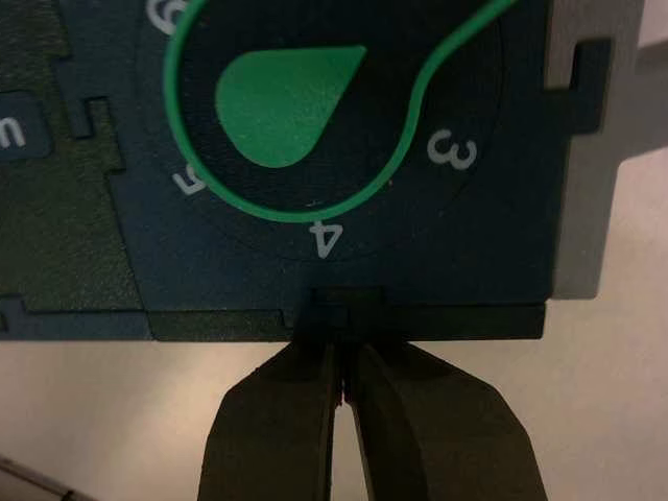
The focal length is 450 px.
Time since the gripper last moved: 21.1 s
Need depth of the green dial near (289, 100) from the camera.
Roughly 3.5 in
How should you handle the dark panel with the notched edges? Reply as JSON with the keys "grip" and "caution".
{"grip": "hold it gently by a plain edge", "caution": "avoid bending or catching the notched parts"}
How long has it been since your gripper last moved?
21.1 s
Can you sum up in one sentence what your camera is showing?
My dark gripper fingers are at the edge of a dark blue-green panel with notched edges, printed with pale numbers and green shapes, above a pale surface.
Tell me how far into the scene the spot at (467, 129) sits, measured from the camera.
Roughly 3.5 in
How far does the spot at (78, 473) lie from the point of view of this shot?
Roughly 11.1 in
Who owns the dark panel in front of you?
I can't tell from the photo.
